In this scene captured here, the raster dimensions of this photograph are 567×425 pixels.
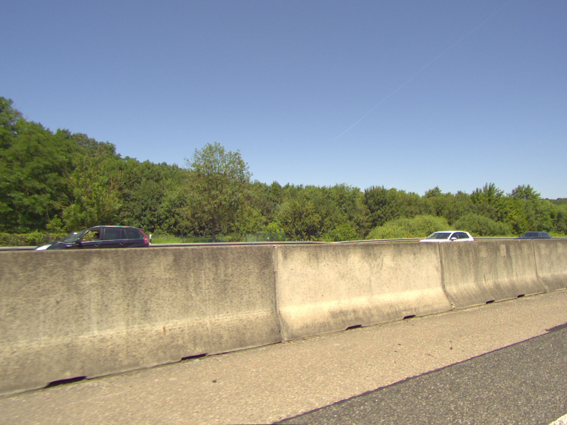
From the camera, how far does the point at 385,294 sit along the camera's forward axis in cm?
559

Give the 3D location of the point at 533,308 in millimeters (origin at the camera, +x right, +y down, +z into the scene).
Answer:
(4310, 1595, 6269)

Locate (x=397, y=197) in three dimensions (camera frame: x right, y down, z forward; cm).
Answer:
(1956, -251, 6168)

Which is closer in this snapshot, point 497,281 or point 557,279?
point 497,281

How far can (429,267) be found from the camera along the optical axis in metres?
6.29

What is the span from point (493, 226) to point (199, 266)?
214 ft

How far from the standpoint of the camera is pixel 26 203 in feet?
150

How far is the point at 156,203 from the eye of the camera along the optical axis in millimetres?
66457

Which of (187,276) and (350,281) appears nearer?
(187,276)

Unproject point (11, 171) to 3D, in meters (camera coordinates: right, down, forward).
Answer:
(-36.85, -5.36, 45.32)

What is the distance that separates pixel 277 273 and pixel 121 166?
7556 cm

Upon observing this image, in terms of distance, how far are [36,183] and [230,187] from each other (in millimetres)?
27326

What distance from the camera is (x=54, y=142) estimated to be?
177ft

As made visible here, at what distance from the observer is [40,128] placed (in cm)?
5411

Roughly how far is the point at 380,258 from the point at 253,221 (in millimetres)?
50948

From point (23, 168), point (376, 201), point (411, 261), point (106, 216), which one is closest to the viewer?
point (411, 261)

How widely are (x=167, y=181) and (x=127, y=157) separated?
1404cm

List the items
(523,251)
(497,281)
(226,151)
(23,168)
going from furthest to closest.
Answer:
(23,168) → (226,151) → (523,251) → (497,281)

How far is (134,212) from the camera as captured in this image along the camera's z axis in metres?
68.4

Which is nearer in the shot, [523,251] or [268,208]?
[523,251]

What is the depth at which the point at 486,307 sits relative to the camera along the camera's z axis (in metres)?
6.31

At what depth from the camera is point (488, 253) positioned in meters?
7.40

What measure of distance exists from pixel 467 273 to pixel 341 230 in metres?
31.8
